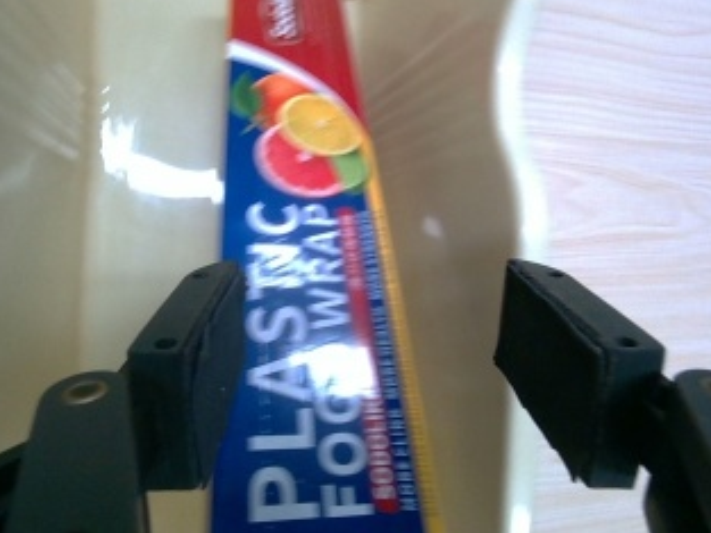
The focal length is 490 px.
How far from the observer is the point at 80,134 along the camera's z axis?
230mm

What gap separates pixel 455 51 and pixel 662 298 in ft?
0.92

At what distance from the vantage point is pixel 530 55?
323 mm

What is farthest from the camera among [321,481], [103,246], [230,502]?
[103,246]

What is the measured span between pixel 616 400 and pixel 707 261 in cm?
37.5

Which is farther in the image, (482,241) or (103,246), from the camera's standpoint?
(103,246)

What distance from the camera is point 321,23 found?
0.19m

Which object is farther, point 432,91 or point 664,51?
point 664,51

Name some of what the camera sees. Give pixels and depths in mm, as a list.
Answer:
- plastic wrap box (321, 334): 136 mm

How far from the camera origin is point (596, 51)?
33.8 cm

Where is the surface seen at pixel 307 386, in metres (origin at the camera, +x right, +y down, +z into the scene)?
(-0.013, 0.032, 0.130)

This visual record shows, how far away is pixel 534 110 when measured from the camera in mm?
326

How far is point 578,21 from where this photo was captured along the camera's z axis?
1.092ft

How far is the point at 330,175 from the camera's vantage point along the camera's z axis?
0.16 metres

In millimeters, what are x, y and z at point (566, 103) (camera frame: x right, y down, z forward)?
(139, -108, 334)

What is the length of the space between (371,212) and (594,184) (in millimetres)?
247

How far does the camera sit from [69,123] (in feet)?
0.71

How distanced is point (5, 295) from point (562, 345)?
0.16 metres
